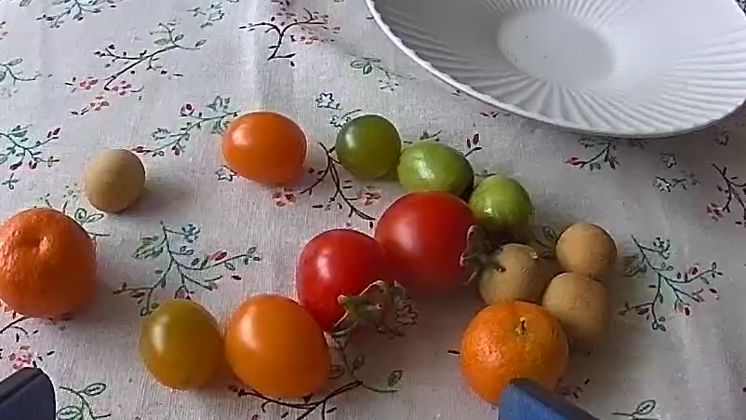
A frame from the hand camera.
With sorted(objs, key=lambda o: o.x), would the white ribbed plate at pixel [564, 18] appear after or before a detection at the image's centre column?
After.
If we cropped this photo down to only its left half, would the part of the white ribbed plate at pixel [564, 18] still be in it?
No.
